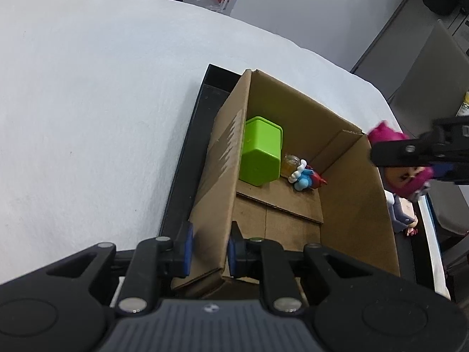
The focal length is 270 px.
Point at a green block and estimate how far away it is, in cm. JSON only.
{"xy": [263, 135], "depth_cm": 25.7}
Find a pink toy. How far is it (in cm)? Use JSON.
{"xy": [409, 183], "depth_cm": 15.5}
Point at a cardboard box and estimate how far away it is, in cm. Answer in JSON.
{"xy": [344, 215], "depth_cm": 25.4}
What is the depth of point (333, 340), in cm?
4.3
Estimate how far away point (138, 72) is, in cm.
34.4
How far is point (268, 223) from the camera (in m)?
0.26
